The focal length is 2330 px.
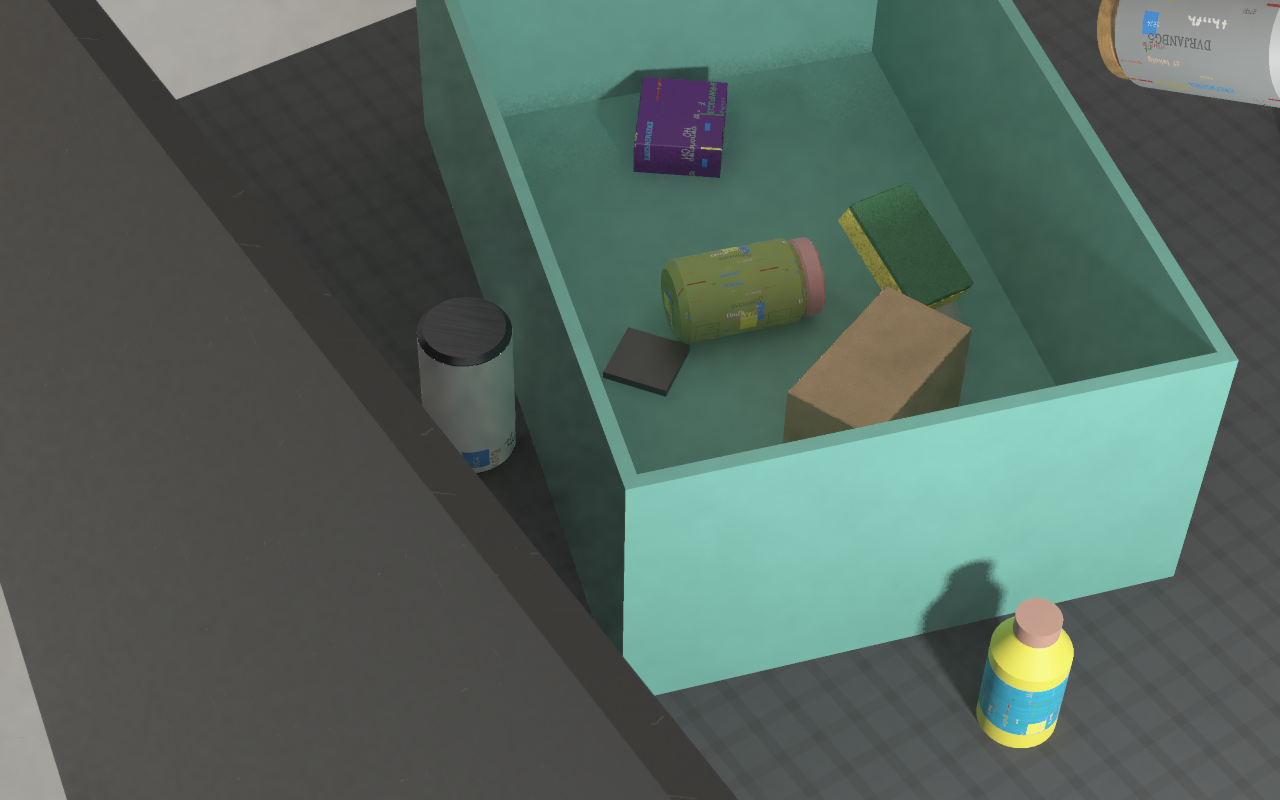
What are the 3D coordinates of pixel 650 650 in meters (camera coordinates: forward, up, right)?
(1.509, -0.162, 0.007)

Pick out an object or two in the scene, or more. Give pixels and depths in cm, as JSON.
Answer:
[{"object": "sponge", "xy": [905, 247], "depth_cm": 171.3}, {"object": "jar", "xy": [742, 289], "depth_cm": 172.3}]

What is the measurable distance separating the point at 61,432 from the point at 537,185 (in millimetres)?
467

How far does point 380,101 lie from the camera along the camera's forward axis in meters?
1.949

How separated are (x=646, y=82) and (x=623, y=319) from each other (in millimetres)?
245

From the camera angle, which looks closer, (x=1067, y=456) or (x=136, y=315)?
(x=136, y=315)

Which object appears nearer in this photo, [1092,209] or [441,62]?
[1092,209]

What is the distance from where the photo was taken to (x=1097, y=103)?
1.961 m

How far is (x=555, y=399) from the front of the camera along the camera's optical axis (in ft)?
5.126

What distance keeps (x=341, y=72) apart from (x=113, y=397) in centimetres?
64.9

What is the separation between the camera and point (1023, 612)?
1466 millimetres

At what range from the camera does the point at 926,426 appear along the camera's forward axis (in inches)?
55.87

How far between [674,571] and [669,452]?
9.62 inches

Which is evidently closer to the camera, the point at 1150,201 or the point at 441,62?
the point at 441,62

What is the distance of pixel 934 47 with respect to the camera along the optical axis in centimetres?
184.7

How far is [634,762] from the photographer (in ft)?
2.778

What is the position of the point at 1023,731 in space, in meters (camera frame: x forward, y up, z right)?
(1.511, -0.215, 0.249)

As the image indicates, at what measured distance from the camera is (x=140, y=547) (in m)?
1.516
